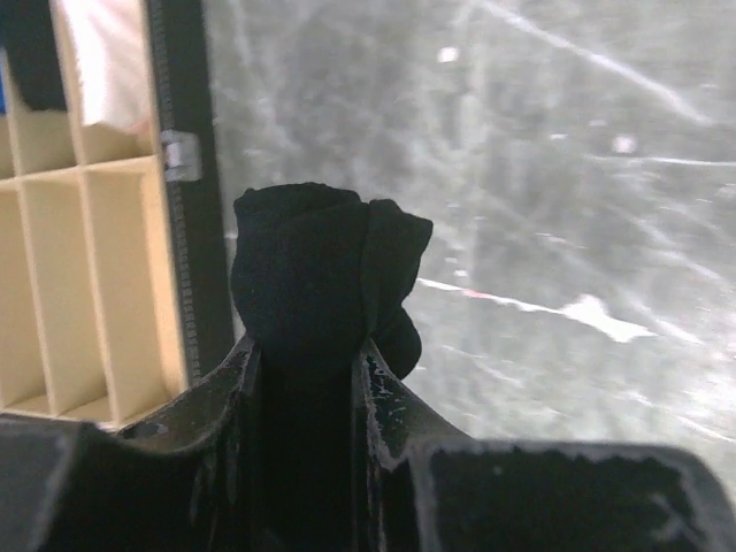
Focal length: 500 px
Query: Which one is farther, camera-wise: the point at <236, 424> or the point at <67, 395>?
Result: The point at <67, 395>
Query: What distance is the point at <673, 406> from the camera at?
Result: About 0.244 metres
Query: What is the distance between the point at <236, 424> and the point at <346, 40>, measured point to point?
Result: About 0.247 metres
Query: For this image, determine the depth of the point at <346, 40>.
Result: About 0.271 metres
